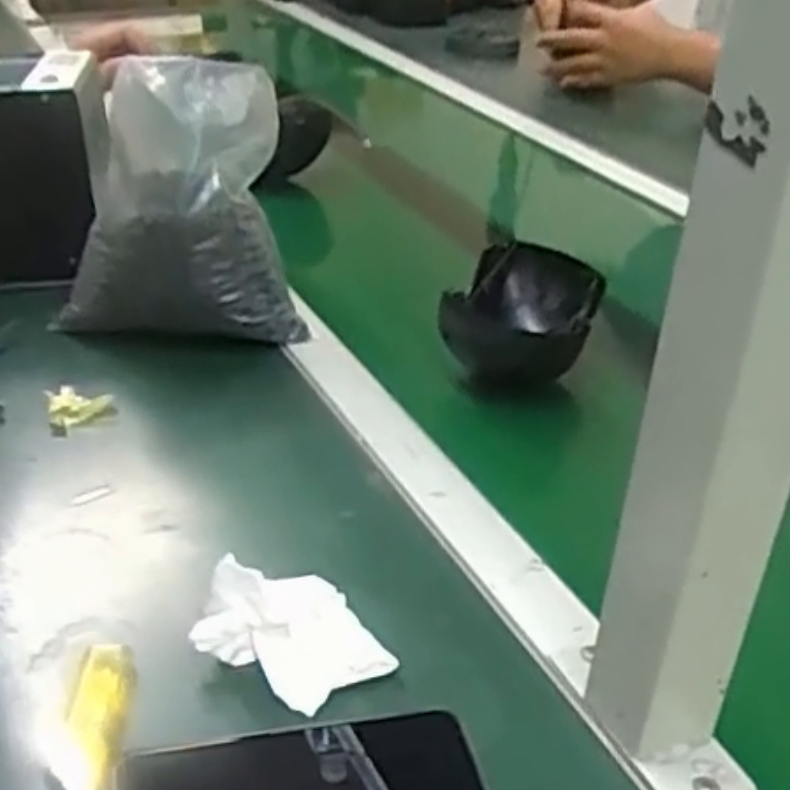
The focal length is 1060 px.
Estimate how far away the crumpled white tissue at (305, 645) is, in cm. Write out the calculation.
Endpoints: (219, 561), (395, 672)
Actual span ≈ 9.4 cm
Apparent span = √((395 - 219)² + (672 - 561)²) = 208 px
Distance = focal length · actual span / apparent span = 1060 · 9.4 / 208 = 47.9 cm
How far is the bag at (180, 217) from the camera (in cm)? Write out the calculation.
Endpoints: (180, 55), (180, 336)
Actual span ≈ 19.8 cm
Apparent span = 336 - 55 = 281 px
Distance = focal length · actual span / apparent span = 1060 · 19.8 / 281 = 74.7 cm
